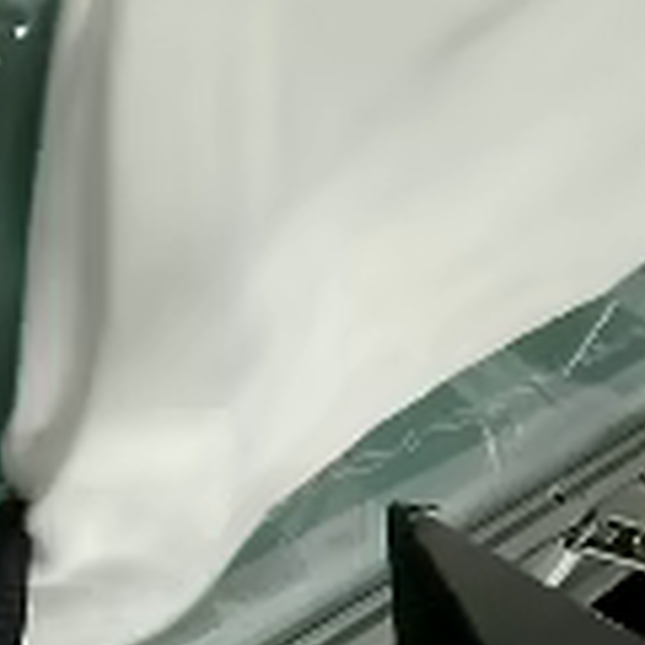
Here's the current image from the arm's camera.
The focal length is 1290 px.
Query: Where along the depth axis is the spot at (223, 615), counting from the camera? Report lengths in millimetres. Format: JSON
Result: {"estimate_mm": 263}
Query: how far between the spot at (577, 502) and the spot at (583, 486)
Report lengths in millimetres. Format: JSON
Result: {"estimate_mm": 6}
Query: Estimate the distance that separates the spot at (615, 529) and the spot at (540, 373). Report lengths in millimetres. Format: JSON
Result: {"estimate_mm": 153}
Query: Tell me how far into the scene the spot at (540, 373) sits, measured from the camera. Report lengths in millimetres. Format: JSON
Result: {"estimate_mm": 300}
